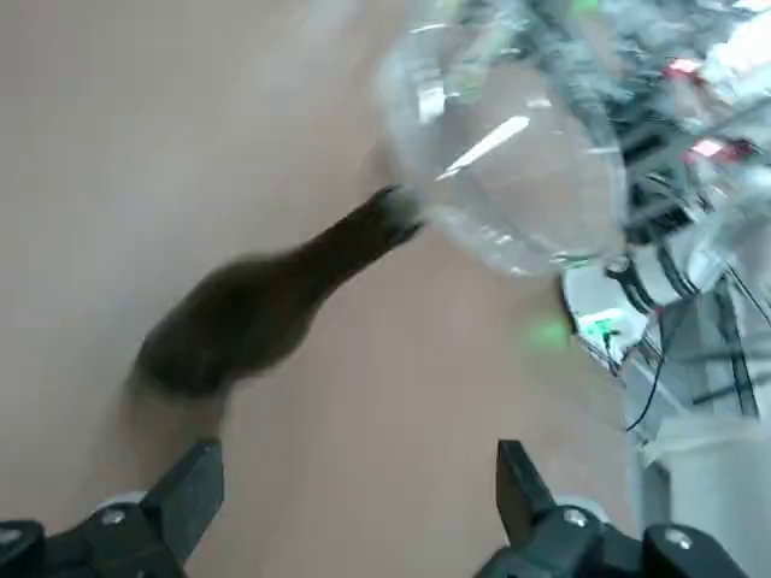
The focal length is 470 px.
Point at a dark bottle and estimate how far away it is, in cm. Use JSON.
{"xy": [245, 318], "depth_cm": 30.6}
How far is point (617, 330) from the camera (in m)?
0.92
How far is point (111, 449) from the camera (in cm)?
36.6
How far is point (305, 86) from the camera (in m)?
0.66
